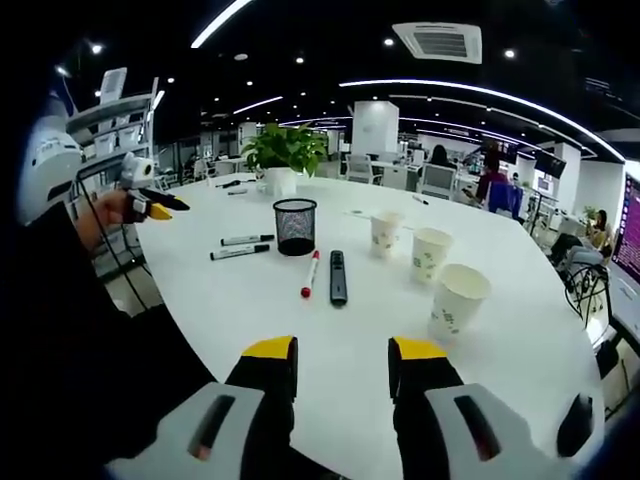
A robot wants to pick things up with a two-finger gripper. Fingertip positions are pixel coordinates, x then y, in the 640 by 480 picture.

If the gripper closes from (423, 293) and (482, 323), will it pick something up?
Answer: Yes

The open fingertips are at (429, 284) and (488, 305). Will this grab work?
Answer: Yes

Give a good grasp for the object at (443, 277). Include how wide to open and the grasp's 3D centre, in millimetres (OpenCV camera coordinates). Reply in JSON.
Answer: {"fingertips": [[427, 288], [486, 314]], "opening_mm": 90, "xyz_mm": [154, 72, 225]}

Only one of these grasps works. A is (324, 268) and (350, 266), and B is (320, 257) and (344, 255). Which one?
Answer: A

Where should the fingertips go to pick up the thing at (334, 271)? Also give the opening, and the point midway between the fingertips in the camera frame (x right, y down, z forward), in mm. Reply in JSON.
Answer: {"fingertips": [[324, 276], [350, 276]], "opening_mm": 45, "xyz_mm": [5, 55, 356]}

